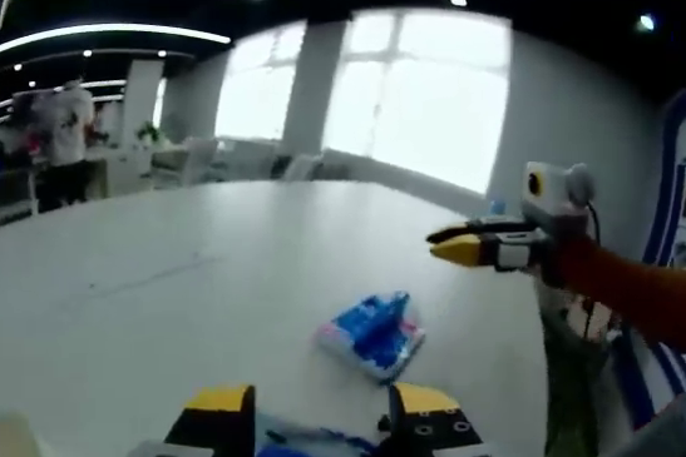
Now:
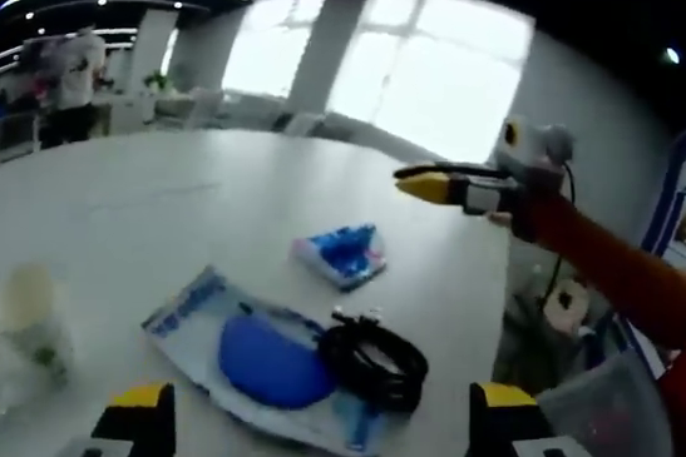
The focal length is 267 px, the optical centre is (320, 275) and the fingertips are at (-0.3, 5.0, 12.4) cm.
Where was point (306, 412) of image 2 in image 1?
out of view
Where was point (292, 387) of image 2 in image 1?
out of view
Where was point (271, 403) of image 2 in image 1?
out of view
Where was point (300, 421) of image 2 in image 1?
out of view
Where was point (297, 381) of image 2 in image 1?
out of view
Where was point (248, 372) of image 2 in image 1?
out of view
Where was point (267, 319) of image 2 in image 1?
[303, 445]
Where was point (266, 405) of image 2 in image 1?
out of view
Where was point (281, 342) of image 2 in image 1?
out of view
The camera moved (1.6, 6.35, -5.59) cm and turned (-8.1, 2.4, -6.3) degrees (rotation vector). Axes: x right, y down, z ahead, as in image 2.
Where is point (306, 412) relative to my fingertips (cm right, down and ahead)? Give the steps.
Same point in image 1: out of view, so can't triangulate
Depth by eye ≈ 18.6 cm
Right of the camera ≈ -1.1 cm
Down from the camera ≈ 10.6 cm
From the fingertips = (right, down, depth) - fingertips = (-1.1, 10.6, 18.6) - (-0.3, 5.0, 12.4) = (-0.8, 5.6, 6.2) cm
Would closing now pinch that exact spot? no
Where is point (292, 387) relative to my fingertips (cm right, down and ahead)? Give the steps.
Same point in image 1: out of view, so can't triangulate
Depth by eye ≈ 19.6 cm
Right of the camera ≈ -2.2 cm
Down from the camera ≈ 8.8 cm
From the fingertips = (right, down, depth) - fingertips = (-2.2, 8.8, 19.6) - (-0.3, 5.0, 12.4) = (-1.9, 3.8, 7.2) cm
Would closing now pinch that exact spot? no
